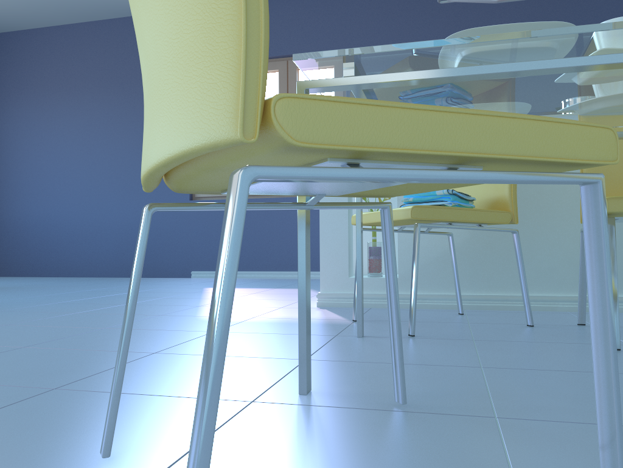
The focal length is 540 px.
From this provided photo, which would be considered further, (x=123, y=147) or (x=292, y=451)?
(x=123, y=147)

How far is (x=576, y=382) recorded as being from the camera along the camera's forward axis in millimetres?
1014

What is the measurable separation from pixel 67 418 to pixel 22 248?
17.2ft

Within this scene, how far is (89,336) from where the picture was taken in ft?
5.27

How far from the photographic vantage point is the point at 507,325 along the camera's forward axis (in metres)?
1.78

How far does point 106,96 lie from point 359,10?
2.53 m

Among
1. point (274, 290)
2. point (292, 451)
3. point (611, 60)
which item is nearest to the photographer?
point (292, 451)

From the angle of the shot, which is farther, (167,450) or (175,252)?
(175,252)

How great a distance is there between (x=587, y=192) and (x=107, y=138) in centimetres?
523

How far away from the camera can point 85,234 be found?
17.2 ft

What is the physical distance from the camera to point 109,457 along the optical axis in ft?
2.19

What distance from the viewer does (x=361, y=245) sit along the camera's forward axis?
1.57 metres

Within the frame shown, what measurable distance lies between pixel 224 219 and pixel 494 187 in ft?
5.17

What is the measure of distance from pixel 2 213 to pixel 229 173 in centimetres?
581

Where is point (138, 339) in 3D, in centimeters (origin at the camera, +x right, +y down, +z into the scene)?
(-50, 30, 154)

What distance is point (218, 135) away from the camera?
40 cm

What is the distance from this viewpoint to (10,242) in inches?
214

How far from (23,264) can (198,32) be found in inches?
225

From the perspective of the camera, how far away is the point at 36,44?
543 centimetres

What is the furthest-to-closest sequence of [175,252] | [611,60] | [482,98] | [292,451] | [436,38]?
[175,252] > [436,38] > [482,98] > [611,60] > [292,451]

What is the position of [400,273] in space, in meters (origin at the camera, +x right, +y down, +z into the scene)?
(0.38, 0.17, 2.31)

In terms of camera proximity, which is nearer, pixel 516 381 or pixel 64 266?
pixel 516 381

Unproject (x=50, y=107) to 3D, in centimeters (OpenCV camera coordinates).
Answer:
(-259, -126, 537)
